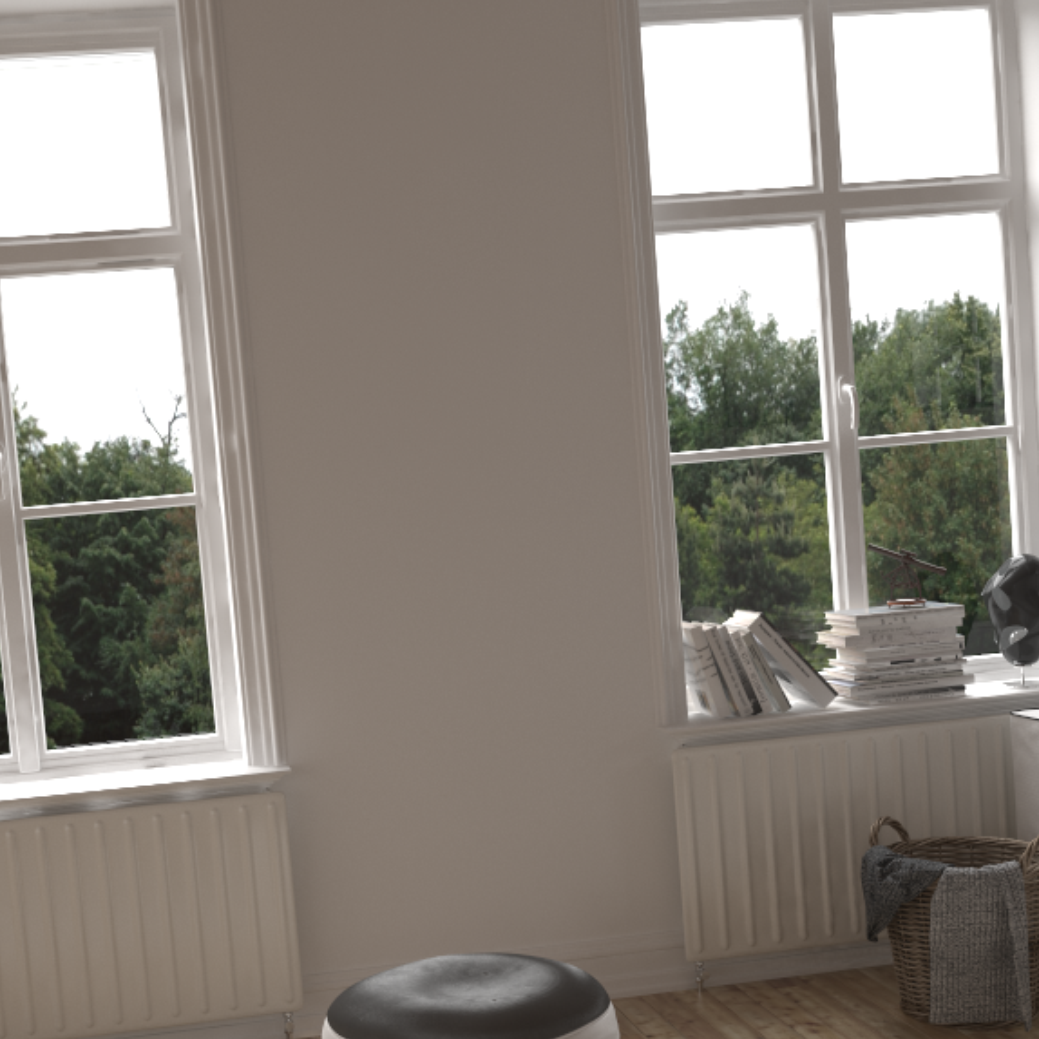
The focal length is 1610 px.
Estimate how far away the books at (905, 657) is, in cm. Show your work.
Edge pixels: (836, 657), (959, 655)
Physical span ≈ 31.5 cm
Apparent span = sqrt((959 - 836)^2 + (657 - 655)^2) = 123 px
Distance from the camera = focal length * physical span / apparent span = 1610 * 31.5 / 123 = 412.3 cm
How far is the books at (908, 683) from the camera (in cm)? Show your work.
Edge pixels: (827, 682), (972, 680)
Physical span ≈ 37.4 cm
Apparent span = sqrt((972 - 827)^2 + (682 - 680)^2) = 145 px
Distance from the camera = focal length * physical span / apparent span = 1610 * 37.4 / 145 = 415.3 cm
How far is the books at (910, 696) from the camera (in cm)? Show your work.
Edge pixels: (848, 701), (965, 691)
Physical span ≈ 30.3 cm
Apparent span = sqrt((965 - 848)^2 + (701 - 691)^2) = 117 px
Distance from the camera = focal length * physical span / apparent span = 1610 * 30.3 / 117 = 416.9 cm
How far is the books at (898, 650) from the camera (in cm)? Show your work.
Edge pixels: (837, 657), (961, 650)
Physical span ≈ 31.8 cm
Apparent span = sqrt((961 - 837)^2 + (657 - 650)^2) = 124 px
Distance from the camera = focal length * physical span / apparent span = 1610 * 31.8 / 124 = 412.9 cm
